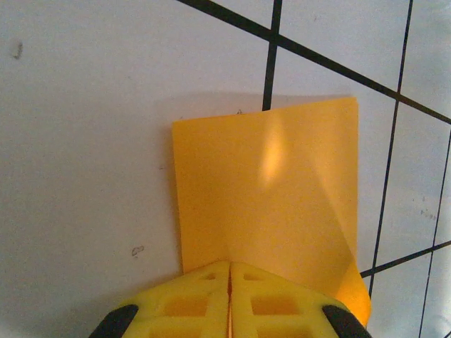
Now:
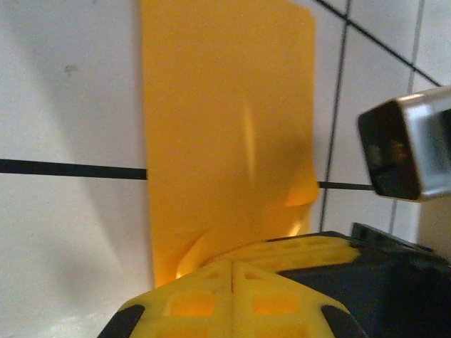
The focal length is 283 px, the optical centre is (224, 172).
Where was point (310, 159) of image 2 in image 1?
[360, 252]
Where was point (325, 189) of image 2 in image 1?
[372, 275]
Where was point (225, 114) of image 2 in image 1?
[286, 238]
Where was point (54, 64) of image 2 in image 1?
[120, 252]
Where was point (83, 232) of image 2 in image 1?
out of view
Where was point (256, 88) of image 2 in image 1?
[315, 200]
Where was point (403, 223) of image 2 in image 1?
[437, 279]
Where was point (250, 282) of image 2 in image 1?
on the gripper
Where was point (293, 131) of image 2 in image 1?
[346, 230]
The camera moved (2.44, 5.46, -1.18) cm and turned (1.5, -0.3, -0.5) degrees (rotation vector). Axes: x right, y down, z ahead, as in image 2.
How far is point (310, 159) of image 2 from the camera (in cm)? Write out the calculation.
Match in image 1: (360, 252)
Lens distortion: small
Without the rotation = (360, 252) rotated by (-1.5, 0.3, 0.5) degrees = (362, 261)
Disparity in y = 261 − 159 = 102 px
Pixels from centre = 261 − 172 = 89 px
Depth = (focal length × move down − pixels from centre × move ahead) ÷ disparity = (283 × 5.46 − 89 × (-1.18)) ÷ 102 = (1545.18 − (-105.02)) ÷ 102 = 1650.2 ÷ 102 = 16.2 cm
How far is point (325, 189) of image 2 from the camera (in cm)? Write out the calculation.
Match in image 1: (372, 275)
Lens distortion: small
Without the rotation = (372, 275) rotated by (-1.5, 0.3, 0.5) degrees = (374, 285)
Disparity in y = 285 − 189 = 96 px
Pixels from centre = 285 − 172 = 113 px
Depth = (focal length × move down − pixels from centre × move ahead) ÷ disparity = (283 × 5.46 − 113 × (-1.18)) ÷ 96 = (1545.18 − (-133.34)) ÷ 96 = 1678.52 ÷ 96 = 17.5 cm
